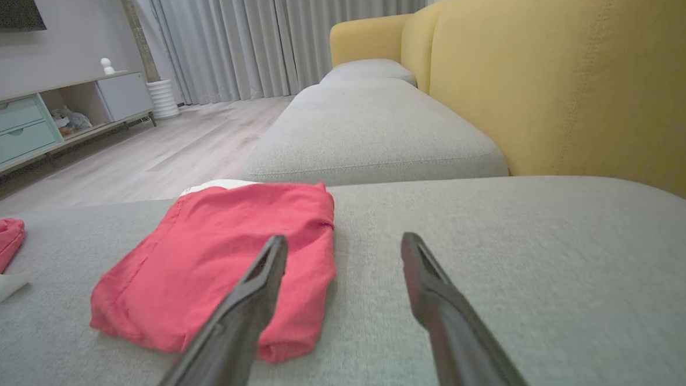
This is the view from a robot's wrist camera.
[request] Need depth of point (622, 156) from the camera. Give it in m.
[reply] 0.447 m
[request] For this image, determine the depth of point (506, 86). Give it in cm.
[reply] 62.8 cm
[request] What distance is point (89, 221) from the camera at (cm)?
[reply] 36.2 cm
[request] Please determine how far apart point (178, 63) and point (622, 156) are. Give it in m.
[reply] 4.082 m
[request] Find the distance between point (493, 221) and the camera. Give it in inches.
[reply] 10.8 in
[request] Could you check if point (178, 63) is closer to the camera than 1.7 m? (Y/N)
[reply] N
